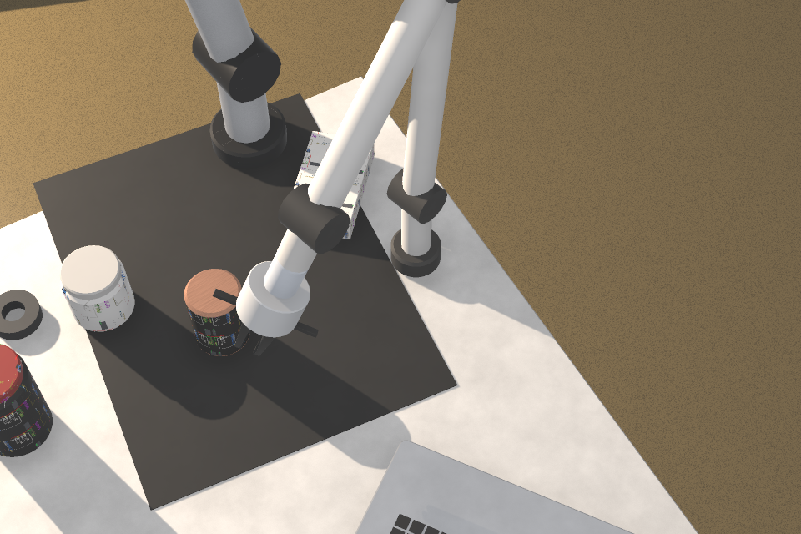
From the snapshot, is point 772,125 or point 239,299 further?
point 772,125

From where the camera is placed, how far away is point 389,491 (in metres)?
1.51

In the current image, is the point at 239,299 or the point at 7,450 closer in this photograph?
the point at 239,299

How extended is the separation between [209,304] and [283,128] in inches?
14.55

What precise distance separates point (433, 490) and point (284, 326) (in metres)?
0.29

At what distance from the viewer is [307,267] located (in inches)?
53.61

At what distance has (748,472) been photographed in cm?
231.0

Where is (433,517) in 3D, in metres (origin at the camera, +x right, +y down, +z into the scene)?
(0.041, 0.309, 1.491)

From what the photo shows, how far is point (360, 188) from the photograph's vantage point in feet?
5.73

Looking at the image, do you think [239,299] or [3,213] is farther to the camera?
[3,213]

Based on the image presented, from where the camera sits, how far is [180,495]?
1.52 metres

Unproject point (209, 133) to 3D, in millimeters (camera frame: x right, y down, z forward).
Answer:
(-291, -204, 1841)

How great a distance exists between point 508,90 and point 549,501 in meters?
1.51

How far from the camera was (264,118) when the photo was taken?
1.76 meters

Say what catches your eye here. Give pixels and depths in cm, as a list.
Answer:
- can [213, 312]: 153.7 cm

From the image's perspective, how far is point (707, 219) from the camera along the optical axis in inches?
103.77

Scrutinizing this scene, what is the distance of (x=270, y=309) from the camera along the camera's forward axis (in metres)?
1.38

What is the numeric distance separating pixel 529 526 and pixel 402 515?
0.16 meters
